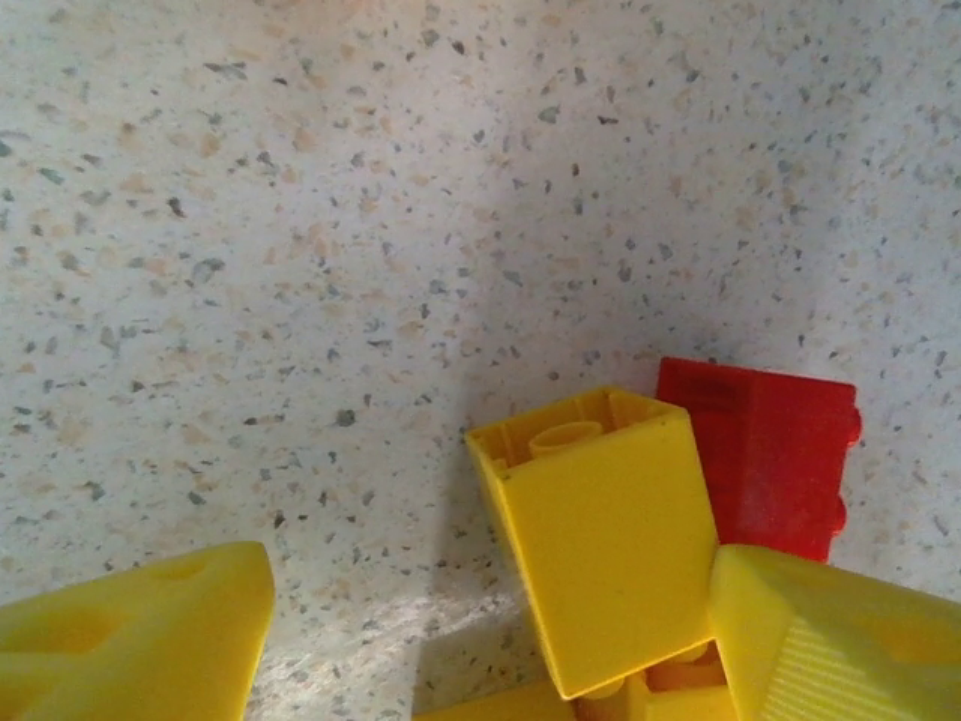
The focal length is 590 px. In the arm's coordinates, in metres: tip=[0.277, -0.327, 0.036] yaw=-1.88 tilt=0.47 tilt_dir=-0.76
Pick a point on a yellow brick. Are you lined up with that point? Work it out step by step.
Yellow brick: pixel (608, 556)
Where the gripper would land: (462, 525)
Gap right in the image ≈ 0.017 m
Gap up in the image ≈ 0.005 m (as if seen from straight overhead; perspective puts the point's pixel below the landing spot)
Image right, in the arm's axes = (cos(yaw), sin(yaw)) = (cos(-1.88), sin(-1.88)) = (-0.304, -0.953)
Image up, in the arm's axes = (-sin(yaw), cos(yaw)) = (0.953, -0.304)
Move = gap right × image right + gap up × image up = 0.017 × (-0.304, -0.953) + 0.005 × (0.953, -0.304) = (0.000, -0.018) m
Target = tip + move = (0.277, -0.327) + (0.000, -0.018) = (0.277, -0.345) m
Length of the move = √(0.000² + (-0.018)²) = 0.018 m
Lined up (within 0.02 m)? 0.018 < 0.02, so yes
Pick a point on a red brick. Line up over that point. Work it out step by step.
Red brick: pixel (766, 460)
Where the gripper would land: (462, 525)
Gap right in the image ≈ 0.044 m
Gap up in the image ≈ 0.018 m
Image right, in the arm's axes = (cos(yaw), sin(yaw)) = (cos(-1.88), sin(-1.88)) = (-0.304, -0.953)
Image up, in the arm's axes = (-sin(yaw), cos(yaw)) = (0.953, -0.304)
Move = gap right × image right + gap up × image up = 0.044 × (-0.304, -0.953) + 0.018 × (0.953, -0.304) = (0.004, -0.047) m
Target = tip + move = (0.277, -0.327) + (0.004, -0.047) = (0.281, -0.374) m
Length of the move = √(0.004² + (-0.047)²) = 0.047 m
Lined up already (within 0.02 m)? 0.047 ≥ 0.02, so no
